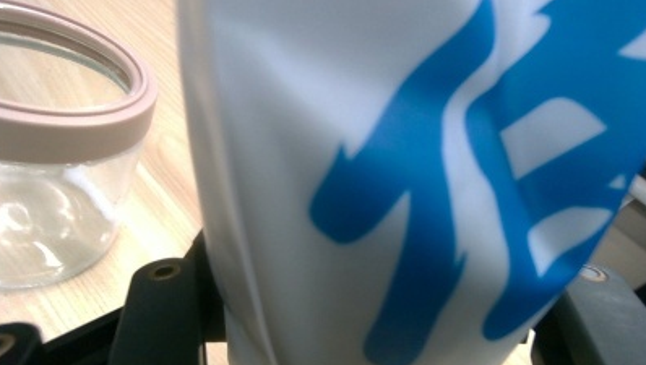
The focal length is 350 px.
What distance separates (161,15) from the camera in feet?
1.289

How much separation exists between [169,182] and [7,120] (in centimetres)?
13.4

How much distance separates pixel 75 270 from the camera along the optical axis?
0.526 ft

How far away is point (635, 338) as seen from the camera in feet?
0.188

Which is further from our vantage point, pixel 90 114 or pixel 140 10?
pixel 140 10

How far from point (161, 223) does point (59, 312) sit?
0.067 meters

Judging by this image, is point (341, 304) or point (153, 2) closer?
point (341, 304)

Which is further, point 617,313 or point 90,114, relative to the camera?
point 90,114

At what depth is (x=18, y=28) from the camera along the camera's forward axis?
0.132 metres

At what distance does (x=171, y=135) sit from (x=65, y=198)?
9.3 centimetres

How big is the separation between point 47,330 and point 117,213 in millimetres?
64

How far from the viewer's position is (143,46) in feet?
1.081

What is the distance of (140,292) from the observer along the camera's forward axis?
0.216ft

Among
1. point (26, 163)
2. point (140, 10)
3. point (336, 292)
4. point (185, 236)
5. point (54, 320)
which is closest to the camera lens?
point (336, 292)

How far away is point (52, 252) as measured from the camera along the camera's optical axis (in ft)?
0.528

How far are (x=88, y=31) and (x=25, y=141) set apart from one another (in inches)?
2.65

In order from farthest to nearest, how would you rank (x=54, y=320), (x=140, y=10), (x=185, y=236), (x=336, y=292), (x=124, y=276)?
(x=140, y=10), (x=185, y=236), (x=124, y=276), (x=54, y=320), (x=336, y=292)

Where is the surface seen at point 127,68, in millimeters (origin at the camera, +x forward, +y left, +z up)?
(140, 79, 46)

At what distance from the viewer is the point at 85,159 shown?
0.375 feet

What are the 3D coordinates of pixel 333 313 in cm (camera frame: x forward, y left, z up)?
(6.2, -0.2, -2.3)

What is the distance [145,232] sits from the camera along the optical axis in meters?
0.193

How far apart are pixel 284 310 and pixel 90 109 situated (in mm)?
94

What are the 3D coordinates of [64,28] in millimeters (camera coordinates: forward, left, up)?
(139, 104, 62)
